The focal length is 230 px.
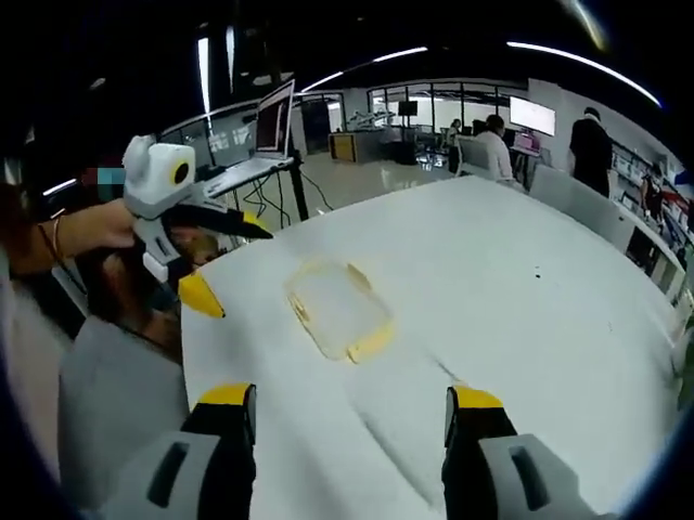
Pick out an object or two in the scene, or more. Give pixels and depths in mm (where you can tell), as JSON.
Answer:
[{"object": "grey chair", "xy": [119, 390]}, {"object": "container", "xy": [338, 309], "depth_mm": 327}, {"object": "yellow latch", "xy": [370, 343], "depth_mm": 274}, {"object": "laptop", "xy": [271, 121], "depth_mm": 564}, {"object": "table", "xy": [510, 282], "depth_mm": 330}]

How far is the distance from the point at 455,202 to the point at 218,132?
599.4cm

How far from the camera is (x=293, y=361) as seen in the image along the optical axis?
26.4 cm

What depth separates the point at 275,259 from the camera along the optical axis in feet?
1.468

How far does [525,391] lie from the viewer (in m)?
0.185

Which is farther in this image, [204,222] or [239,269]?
[239,269]

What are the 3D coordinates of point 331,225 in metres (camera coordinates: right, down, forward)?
(-0.041, -0.127, 0.540)

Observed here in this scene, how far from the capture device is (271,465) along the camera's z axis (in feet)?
0.532

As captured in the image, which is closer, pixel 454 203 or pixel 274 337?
pixel 274 337

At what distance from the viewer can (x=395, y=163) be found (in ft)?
14.233

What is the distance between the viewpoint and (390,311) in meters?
0.314

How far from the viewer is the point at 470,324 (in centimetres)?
27.8

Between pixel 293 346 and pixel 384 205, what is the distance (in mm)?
478

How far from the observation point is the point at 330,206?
2649 millimetres

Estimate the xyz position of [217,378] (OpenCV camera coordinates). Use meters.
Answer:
(-0.171, 0.131, 0.244)

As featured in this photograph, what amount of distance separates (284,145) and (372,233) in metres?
0.346

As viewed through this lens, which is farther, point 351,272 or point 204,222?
point 351,272

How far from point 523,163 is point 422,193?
259.7cm
